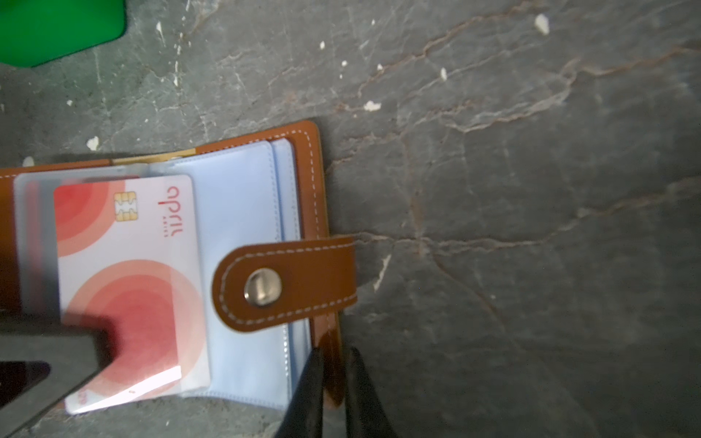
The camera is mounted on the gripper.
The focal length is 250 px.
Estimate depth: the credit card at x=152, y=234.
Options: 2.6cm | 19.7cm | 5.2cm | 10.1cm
10.1cm
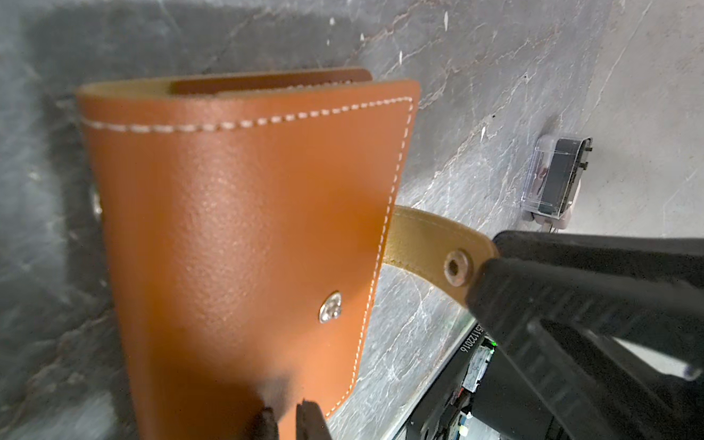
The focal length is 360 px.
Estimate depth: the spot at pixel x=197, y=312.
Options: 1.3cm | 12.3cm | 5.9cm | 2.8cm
5.9cm
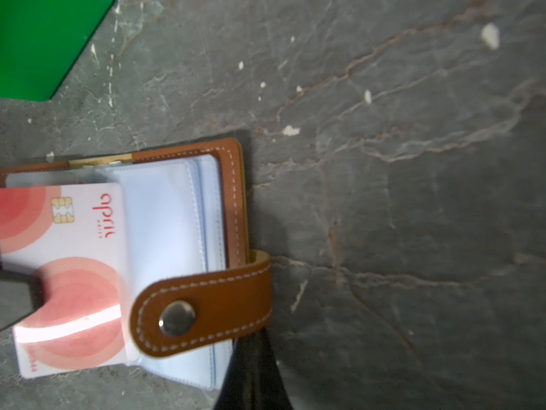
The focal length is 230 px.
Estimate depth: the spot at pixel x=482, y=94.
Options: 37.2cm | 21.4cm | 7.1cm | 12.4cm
7.1cm
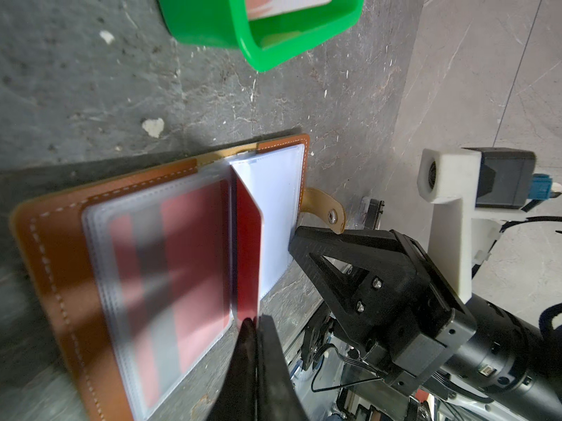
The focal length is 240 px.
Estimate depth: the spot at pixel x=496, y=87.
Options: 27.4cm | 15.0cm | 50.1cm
50.1cm
